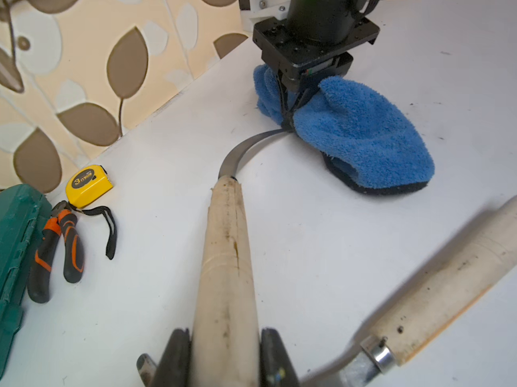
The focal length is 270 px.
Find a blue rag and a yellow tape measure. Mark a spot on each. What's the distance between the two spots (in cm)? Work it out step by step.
Blue rag: at (368, 142), depth ≈ 21.8 cm
Yellow tape measure: at (89, 183), depth ≈ 35.9 cm
Offset across the image ≈ 30.0 cm
Depth offset = 35.9 - 21.8 = 14.1 cm
Distance = sqrt(offset across the image^2 + depth offset^2) = sqrt(30.0^2 + 14.1^2) = 33.1 cm
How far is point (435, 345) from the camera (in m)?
0.148
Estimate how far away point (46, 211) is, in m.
0.373
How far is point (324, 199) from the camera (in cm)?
23.7
